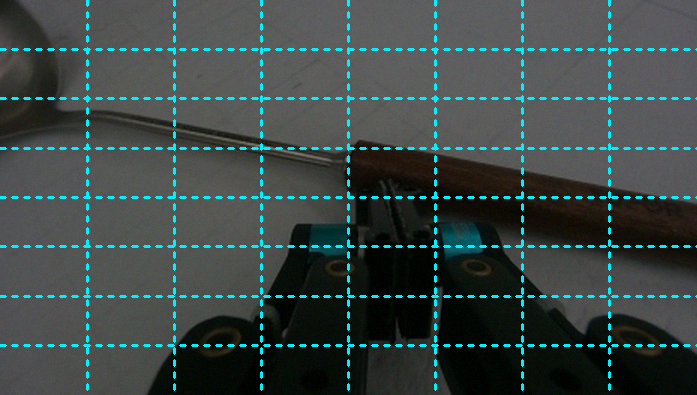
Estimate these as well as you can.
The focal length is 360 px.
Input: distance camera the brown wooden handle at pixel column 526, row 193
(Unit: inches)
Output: 4.0 inches
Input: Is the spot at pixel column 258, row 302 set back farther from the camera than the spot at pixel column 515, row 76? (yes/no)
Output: no
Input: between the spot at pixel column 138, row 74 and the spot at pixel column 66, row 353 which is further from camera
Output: the spot at pixel column 138, row 74
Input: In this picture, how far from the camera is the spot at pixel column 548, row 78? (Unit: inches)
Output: 5.6 inches
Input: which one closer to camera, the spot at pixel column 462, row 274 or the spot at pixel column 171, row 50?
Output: the spot at pixel column 462, row 274
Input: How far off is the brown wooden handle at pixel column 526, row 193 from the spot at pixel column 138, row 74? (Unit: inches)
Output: 6.4 inches
